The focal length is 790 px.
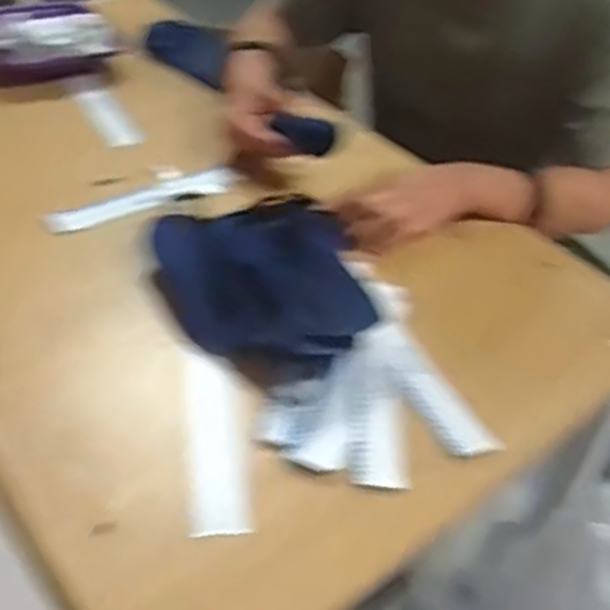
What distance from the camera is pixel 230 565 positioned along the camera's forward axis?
0.53m

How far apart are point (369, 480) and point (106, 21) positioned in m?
0.81

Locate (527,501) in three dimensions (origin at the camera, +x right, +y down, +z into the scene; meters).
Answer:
(0.274, 0.242, 0.999)

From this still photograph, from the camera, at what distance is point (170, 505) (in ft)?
1.85

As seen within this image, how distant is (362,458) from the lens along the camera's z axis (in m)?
0.60

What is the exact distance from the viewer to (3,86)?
101.3cm

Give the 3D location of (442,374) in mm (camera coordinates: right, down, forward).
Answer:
(120, 61, 700)

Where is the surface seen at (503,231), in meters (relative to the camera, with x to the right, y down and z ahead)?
(0.211, -0.079, 0.843)

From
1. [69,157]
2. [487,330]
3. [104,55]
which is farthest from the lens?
[104,55]

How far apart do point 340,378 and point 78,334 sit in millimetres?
231

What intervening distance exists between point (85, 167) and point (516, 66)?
21.35 inches

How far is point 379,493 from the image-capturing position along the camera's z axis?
1.940ft

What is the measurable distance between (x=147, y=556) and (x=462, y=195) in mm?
518

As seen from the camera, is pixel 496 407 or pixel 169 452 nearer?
pixel 169 452

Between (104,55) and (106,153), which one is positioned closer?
(106,153)

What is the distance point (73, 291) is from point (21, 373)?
0.10 meters

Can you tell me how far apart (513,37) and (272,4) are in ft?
1.16

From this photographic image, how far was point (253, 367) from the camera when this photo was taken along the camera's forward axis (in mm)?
670

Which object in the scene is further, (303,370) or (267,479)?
(303,370)

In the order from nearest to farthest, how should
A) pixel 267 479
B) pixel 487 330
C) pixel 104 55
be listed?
pixel 267 479 → pixel 487 330 → pixel 104 55

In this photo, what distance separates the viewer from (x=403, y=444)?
24.42 inches

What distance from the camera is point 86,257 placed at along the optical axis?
2.510ft

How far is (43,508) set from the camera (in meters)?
0.56
